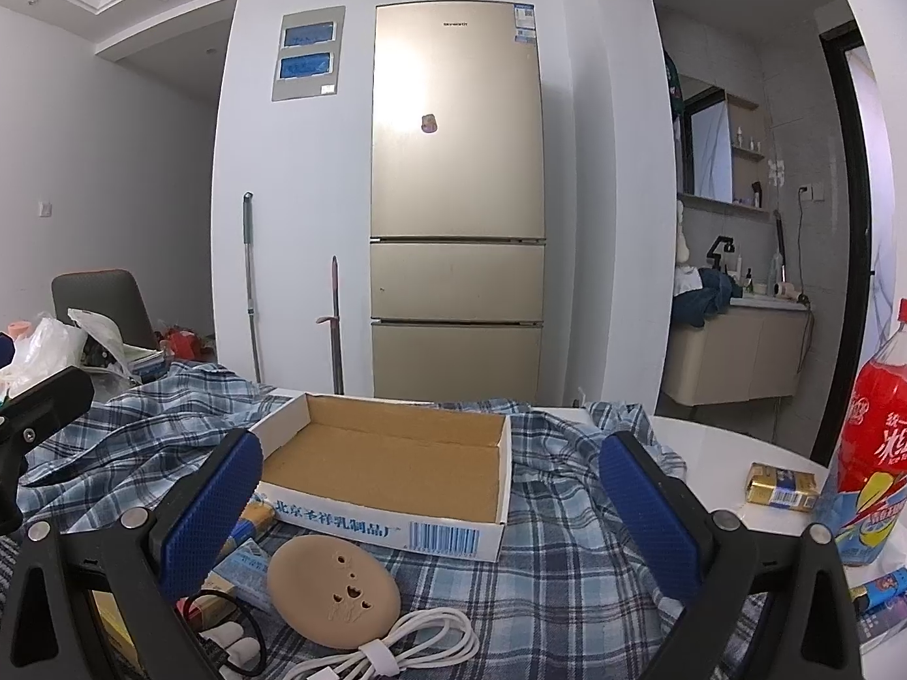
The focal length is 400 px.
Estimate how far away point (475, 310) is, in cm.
119.8
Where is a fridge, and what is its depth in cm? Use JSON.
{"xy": [455, 150], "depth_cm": 111.8}
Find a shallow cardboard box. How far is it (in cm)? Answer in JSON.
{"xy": [365, 471], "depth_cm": 37.1}
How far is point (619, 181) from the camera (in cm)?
116.3
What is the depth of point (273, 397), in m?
0.527
